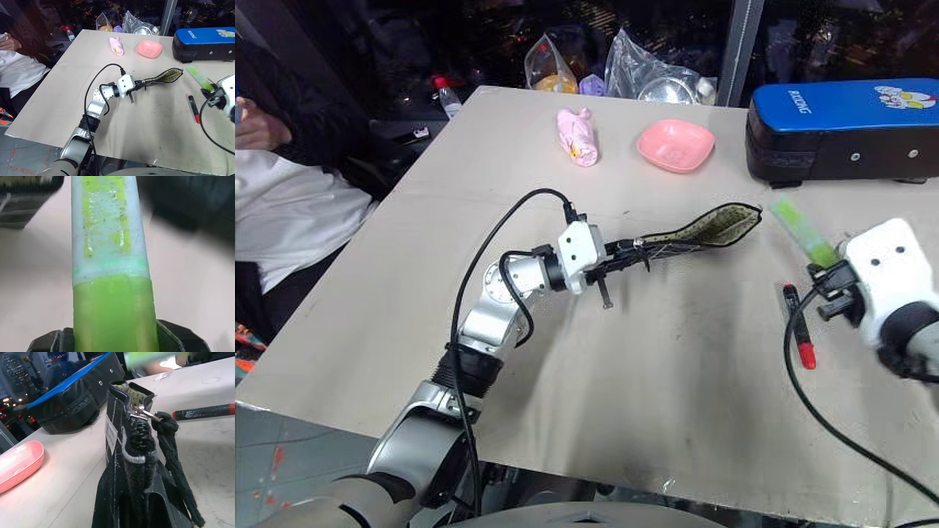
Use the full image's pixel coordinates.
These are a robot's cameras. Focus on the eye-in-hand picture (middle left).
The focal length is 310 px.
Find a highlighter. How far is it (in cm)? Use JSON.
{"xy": [112, 311], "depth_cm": 8.9}
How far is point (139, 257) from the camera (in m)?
0.097
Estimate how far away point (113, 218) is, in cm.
10.5
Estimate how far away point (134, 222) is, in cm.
10.4
